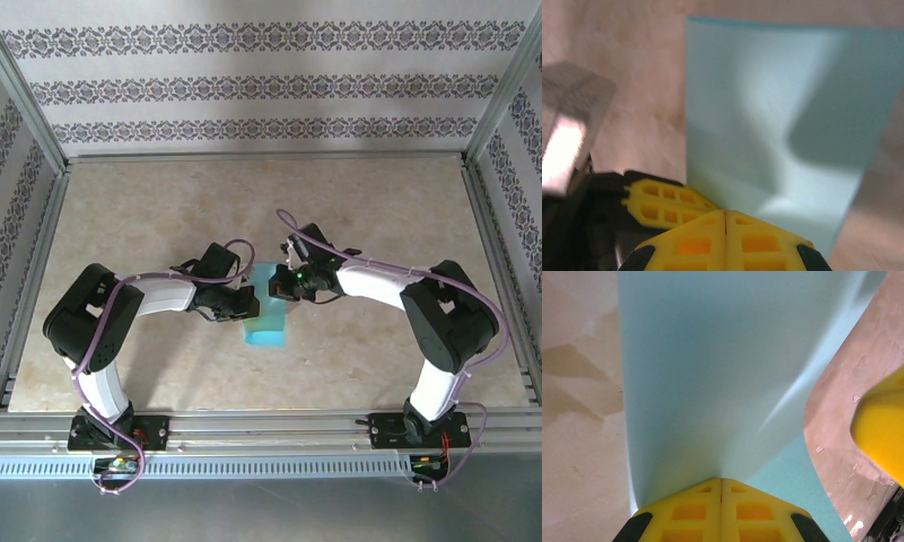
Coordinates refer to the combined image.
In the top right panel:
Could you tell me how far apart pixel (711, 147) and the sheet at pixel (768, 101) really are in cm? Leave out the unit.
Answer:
5.0
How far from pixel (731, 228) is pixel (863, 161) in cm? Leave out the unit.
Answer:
6.4
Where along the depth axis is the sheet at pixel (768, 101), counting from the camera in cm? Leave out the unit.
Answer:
11.6
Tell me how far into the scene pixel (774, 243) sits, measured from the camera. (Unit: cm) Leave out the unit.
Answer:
6.8
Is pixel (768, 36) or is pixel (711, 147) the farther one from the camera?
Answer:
pixel (711, 147)
